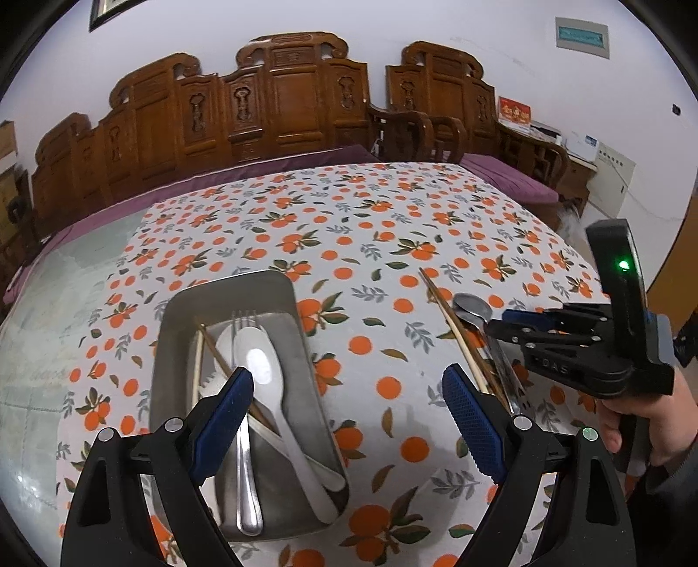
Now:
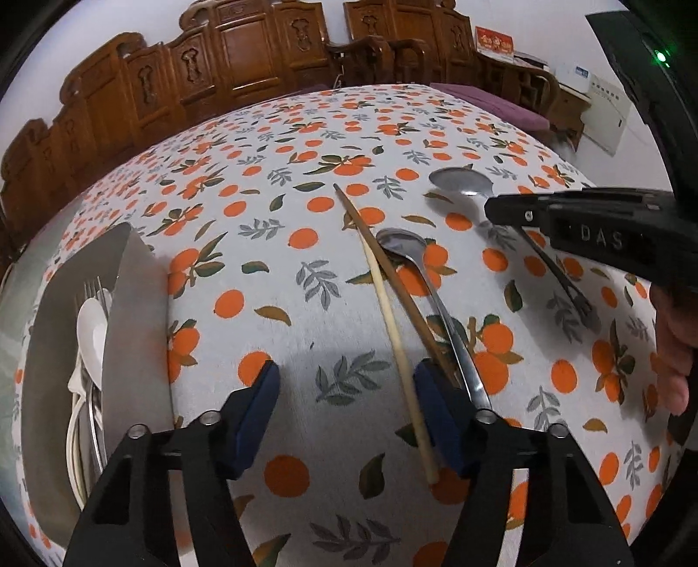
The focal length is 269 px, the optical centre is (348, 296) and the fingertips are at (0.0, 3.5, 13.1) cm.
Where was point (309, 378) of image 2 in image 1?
[423, 392]
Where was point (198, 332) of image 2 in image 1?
[338, 362]
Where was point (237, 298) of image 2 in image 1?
[366, 342]
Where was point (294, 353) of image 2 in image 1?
[412, 377]
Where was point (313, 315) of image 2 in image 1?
[420, 356]
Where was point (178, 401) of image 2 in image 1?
[328, 409]
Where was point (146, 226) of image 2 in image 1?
[249, 268]
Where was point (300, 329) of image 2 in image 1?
[414, 364]
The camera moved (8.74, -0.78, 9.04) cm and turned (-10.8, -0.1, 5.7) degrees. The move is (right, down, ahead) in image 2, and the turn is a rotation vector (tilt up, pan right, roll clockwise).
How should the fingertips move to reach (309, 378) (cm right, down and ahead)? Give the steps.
Same point in image 1: (423, 392)
Lens distortion: too large to triangulate
Depth by eye ≈ 12.7 cm
Right of the camera = (x - centre x) * depth / focal length = (309 - 348) * 12.7 / 269 = -1.8 cm
Down from the camera = (y - centre y) * depth / focal length = (378 - 296) * 12.7 / 269 = 3.9 cm
From the fingertips = (right, down, depth) - fingertips = (-1.8, 3.9, 12.7) - (0.0, 3.5, 13.1) = (-1.8, 0.4, -0.4) cm
Between the fingers? yes
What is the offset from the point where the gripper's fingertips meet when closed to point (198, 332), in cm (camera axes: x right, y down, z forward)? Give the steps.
Same point in image 1: (338, 362)
Lens distortion: too large to triangulate
Depth by eye ≈ 14.5 cm
Right of the camera ≈ -9.2 cm
Down from the camera ≈ 2.2 cm
From the fingertips = (right, down, depth) - fingertips = (-9.2, 2.2, 14.5) - (0.0, 3.5, 13.1) = (-9.2, -1.3, 1.4) cm
Between the fingers? no
